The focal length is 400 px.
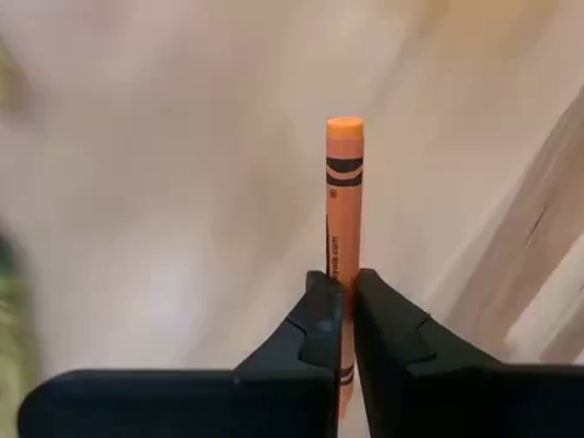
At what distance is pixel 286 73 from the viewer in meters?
0.121

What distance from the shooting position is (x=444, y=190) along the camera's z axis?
140 millimetres

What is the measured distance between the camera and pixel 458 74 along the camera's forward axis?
5.14 inches

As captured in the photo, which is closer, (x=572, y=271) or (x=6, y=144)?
(x=6, y=144)

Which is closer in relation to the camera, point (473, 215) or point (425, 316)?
point (425, 316)

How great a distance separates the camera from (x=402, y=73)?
0.417 ft

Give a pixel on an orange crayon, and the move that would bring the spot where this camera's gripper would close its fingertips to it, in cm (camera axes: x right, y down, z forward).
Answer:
(342,194), offset (-0.3, -2.6, -1.8)

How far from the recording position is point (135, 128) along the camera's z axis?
0.385ft

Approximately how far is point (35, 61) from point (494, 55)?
14.1cm

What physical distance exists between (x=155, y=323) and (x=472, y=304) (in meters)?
0.120

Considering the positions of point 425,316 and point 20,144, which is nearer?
point 425,316

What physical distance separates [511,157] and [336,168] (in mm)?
89

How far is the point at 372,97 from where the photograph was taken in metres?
0.127

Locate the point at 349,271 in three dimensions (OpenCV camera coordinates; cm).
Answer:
(1.4, 1.3, 9.7)

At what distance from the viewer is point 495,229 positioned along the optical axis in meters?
0.148

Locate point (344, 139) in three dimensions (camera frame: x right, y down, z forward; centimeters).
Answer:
(1.2, -1.8, 8.7)

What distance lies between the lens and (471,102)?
5.27 inches
